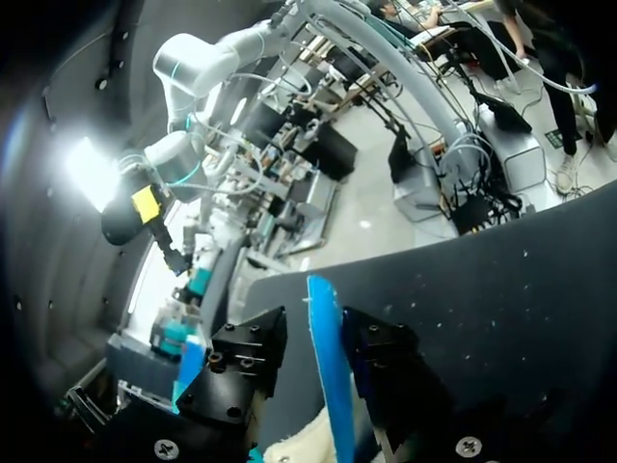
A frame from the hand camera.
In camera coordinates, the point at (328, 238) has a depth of 186.8 centimeters.
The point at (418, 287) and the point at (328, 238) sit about 167.9 centimeters from each other.
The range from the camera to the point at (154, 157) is 30.7 centimeters.
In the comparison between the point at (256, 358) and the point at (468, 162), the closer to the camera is the point at (256, 358).
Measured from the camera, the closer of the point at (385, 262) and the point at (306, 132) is the point at (385, 262).
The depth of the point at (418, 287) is 18.9 centimeters.
